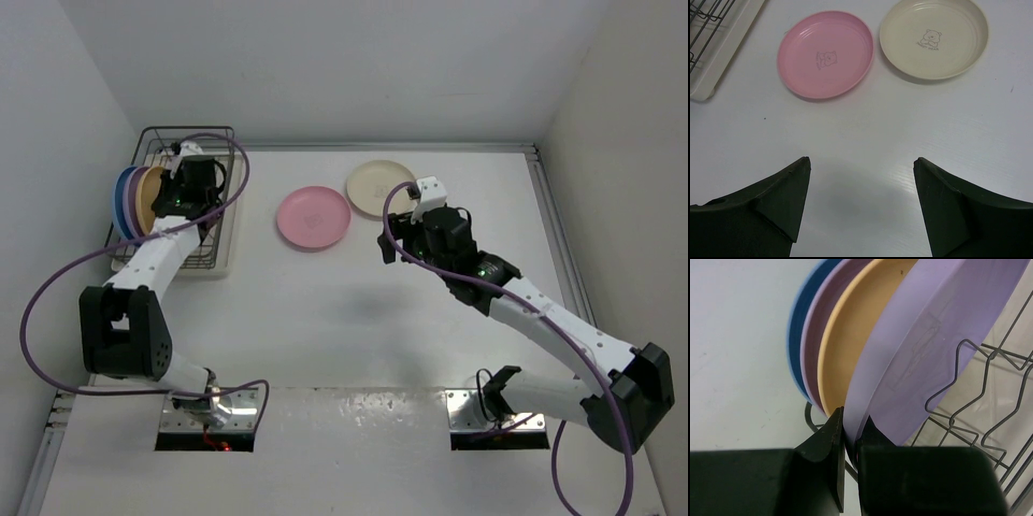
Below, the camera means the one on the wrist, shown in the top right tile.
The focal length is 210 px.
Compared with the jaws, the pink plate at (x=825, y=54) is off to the left.
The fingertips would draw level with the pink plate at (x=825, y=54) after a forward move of 32.5 cm.
